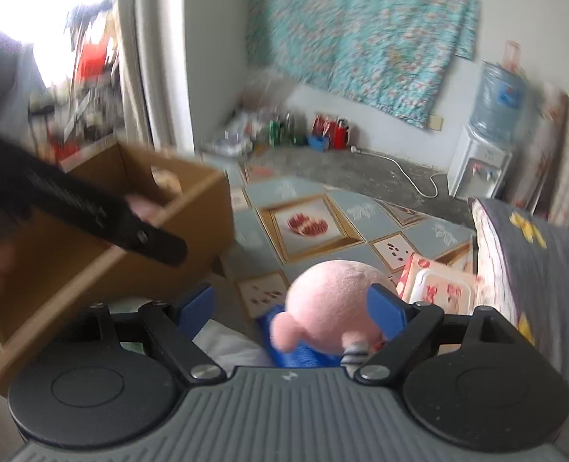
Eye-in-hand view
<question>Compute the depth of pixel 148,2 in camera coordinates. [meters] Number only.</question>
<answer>1.088</answer>
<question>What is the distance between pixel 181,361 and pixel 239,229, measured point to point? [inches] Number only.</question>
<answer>16.1</answer>
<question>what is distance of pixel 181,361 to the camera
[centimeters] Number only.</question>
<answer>6.2</answer>
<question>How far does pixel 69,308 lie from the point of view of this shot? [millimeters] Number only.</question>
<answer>205</answer>
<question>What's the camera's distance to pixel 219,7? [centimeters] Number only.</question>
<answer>130.8</answer>
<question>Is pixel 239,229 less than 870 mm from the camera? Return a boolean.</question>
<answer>true</answer>
